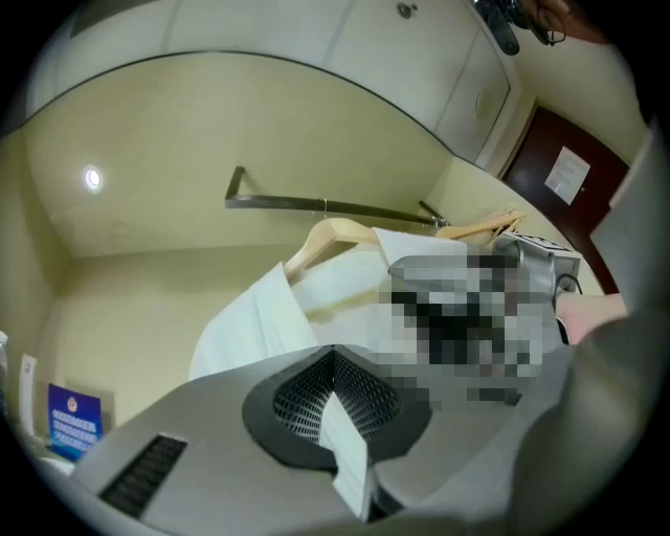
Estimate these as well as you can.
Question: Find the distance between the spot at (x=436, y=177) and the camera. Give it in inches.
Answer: ~24.2 in

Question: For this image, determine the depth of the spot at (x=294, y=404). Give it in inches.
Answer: ~2.5 in

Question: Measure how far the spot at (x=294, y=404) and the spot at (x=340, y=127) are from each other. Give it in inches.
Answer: ~22.2 in

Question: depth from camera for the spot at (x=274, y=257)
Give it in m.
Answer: ~0.563 m

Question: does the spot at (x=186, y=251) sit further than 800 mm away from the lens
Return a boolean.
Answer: false

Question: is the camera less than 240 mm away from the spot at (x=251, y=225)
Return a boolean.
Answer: false

